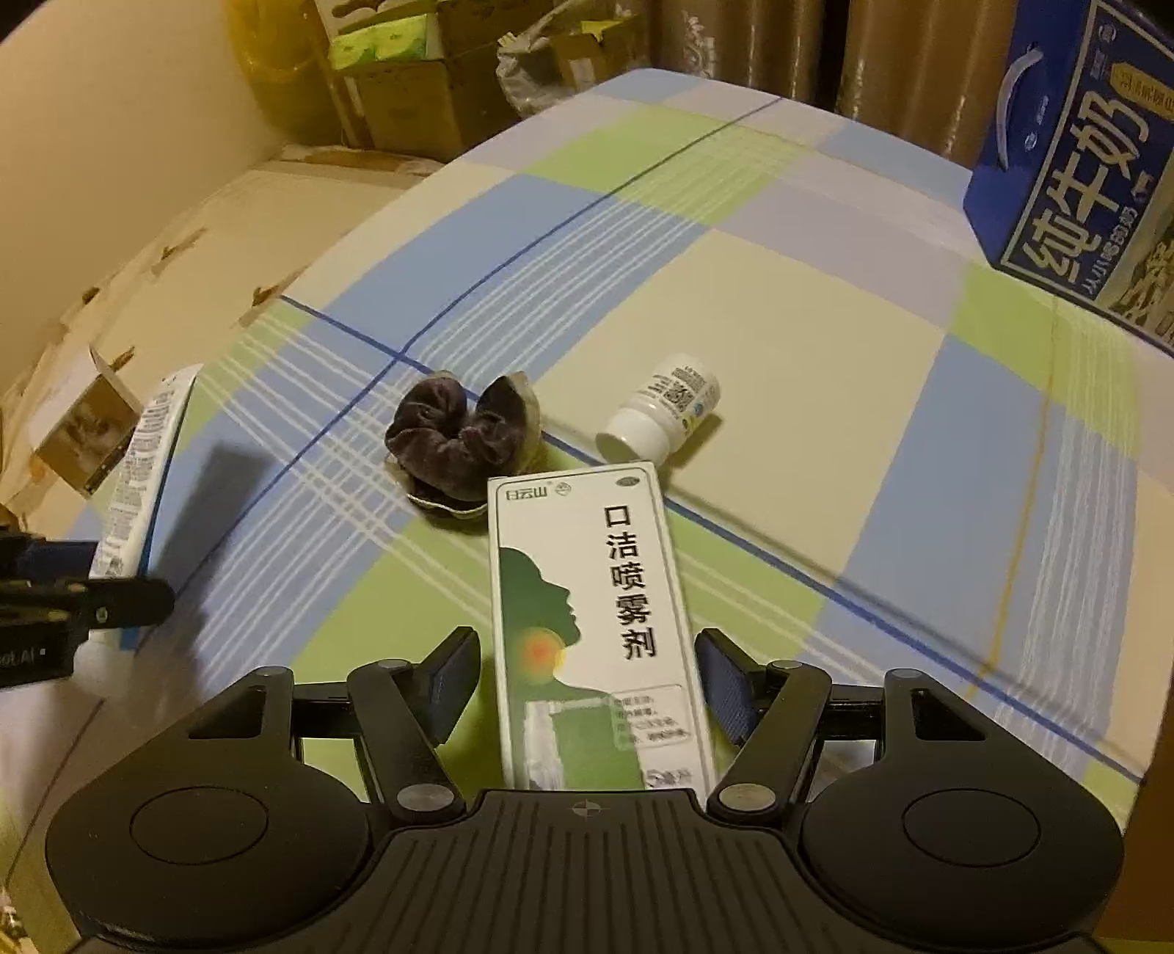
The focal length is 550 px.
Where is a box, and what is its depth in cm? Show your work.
Location: (601, 707)
Opposite edges: (495, 651), (689, 630)
Size in the image = √((689 - 495)² + (651 - 630)²) = 195 px
Physical size ≈ 5.4 cm
Depth = focal length · physical size / size in the image = 550 · 5.4 / 195 = 15.2 cm
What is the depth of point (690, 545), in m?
0.19
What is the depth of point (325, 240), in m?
0.82
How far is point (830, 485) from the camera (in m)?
0.20
